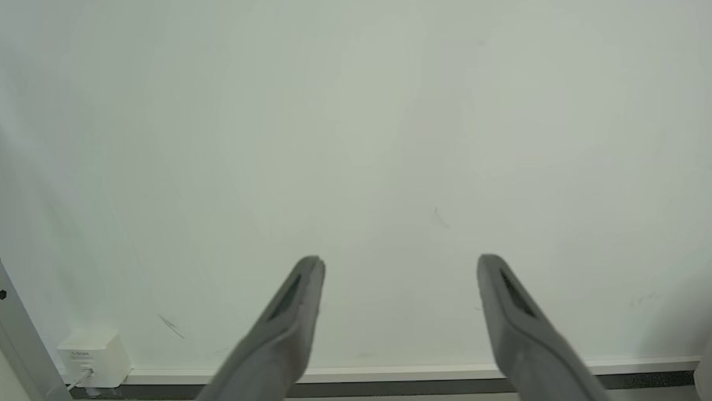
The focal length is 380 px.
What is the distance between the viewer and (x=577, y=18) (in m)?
0.48

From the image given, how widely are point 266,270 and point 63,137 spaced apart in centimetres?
35.3

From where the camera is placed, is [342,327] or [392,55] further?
[342,327]

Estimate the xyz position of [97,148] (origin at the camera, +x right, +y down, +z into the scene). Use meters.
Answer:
(-0.381, -0.076, 0.599)

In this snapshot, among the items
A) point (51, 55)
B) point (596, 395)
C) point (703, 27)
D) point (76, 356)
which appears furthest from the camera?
point (76, 356)

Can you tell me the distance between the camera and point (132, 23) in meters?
0.54

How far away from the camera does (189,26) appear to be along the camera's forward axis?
1.744 ft

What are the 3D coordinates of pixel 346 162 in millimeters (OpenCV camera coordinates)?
(-13, -55, 572)

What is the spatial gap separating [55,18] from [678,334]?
111.8 centimetres

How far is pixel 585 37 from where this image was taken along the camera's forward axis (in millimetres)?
487

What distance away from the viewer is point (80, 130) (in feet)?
1.94

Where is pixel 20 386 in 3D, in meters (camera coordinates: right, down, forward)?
(-0.481, 0.266, 0.544)

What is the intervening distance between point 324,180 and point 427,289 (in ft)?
0.83

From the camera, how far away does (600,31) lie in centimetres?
48.3

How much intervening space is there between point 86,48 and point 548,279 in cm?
77.0

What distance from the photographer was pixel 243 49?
534 mm

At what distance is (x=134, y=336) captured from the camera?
0.72m

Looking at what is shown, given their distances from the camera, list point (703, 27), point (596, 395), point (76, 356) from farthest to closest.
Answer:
point (76, 356) → point (703, 27) → point (596, 395)

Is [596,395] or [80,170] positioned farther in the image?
[80,170]

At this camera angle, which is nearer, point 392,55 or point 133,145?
point 392,55

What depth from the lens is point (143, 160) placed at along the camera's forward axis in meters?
0.60

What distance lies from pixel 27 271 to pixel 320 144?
0.57m

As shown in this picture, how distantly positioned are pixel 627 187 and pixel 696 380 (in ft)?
1.15
